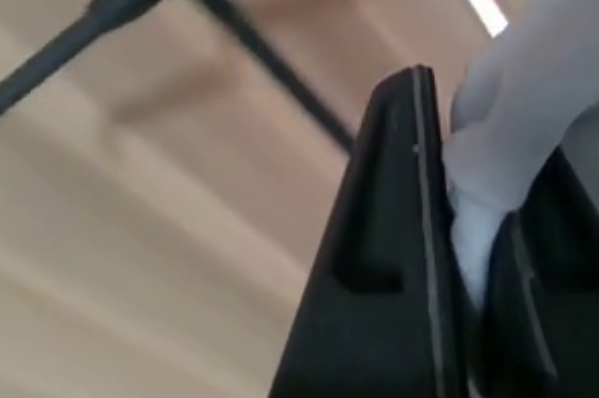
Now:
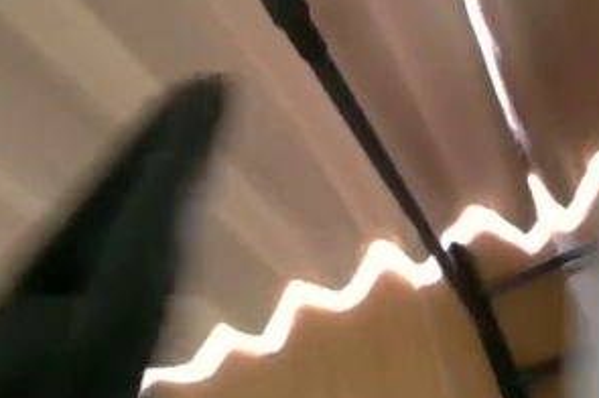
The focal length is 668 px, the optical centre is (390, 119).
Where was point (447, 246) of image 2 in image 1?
hidden
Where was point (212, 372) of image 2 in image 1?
out of view
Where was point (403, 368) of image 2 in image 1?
out of view
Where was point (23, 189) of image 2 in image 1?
[189, 361]
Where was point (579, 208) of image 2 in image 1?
out of view
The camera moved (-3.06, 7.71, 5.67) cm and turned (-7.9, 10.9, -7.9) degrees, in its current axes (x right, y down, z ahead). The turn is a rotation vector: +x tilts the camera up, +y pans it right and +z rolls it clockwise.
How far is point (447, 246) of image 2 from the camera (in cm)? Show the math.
Same point in image 1: hidden, so can't triangulate
Depth: about 134.1 cm
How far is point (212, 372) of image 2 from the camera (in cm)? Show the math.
Same point in image 1: out of view, so can't triangulate
Depth: about 141.3 cm
